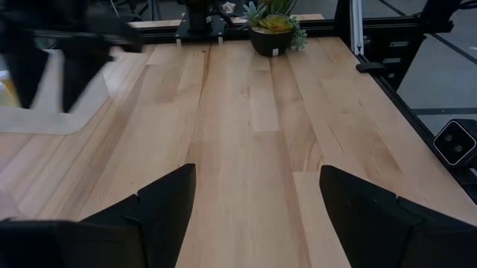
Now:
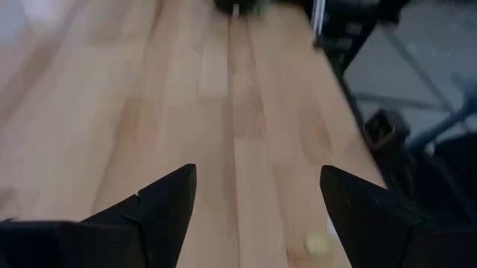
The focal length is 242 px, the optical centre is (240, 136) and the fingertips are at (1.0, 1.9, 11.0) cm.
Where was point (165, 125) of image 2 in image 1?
[225, 165]
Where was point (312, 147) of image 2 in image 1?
[377, 171]
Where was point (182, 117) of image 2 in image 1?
[239, 156]
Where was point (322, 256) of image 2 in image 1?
out of view
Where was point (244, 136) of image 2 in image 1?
[302, 169]
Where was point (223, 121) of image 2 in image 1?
[278, 156]
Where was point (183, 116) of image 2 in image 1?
[240, 155]
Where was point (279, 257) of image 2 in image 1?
out of view
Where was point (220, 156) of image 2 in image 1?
[280, 191]
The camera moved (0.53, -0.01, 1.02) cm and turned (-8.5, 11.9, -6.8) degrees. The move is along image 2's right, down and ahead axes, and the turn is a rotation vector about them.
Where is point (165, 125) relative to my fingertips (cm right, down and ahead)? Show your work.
In image 1: (225, 165)
Lens distortion: small
With the camera's turn undone = (225, 165) rotated by (8.5, -11.9, 6.8) degrees = (172, 124)
Parallax in x = 172 − 165 = 7 px, too small to triangulate
Estimated depth ≈ 31.0 cm
Right of the camera = (x − centre x) × depth ÷ focal length = (165 − 240) × 31.0 ÷ 242 = -9.6 cm
Down from the camera = (y − centre y) × depth ÷ focal length = (125 − 136) × 31.0 ÷ 242 = -1.4 cm
Offset = (right, down, depth) − fingertips = (-9.6, -1.4, 31.0) − (1.0, 1.9, 11.0) = (-10.6, -3.3, 20.0) cm
Between the fingers? no
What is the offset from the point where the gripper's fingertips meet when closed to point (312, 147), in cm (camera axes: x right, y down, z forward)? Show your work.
In image 1: (377, 171)
Lens distortion: small
With the camera's turn undone = (377, 171) rotated by (8.5, -11.9, 6.8) degrees = (313, 145)
Parallax in y = 145 − 147 = -2 px, too small to triangulate
Estimated depth ≈ 34.0 cm
Right of the camera ≈ 10.2 cm
Down from the camera ≈ 1.4 cm
Offset = (right, down, depth) − fingertips = (10.2, 1.4, 34.0) − (1.0, 1.9, 11.0) = (9.2, -0.5, 23.0) cm
Between the fingers? no
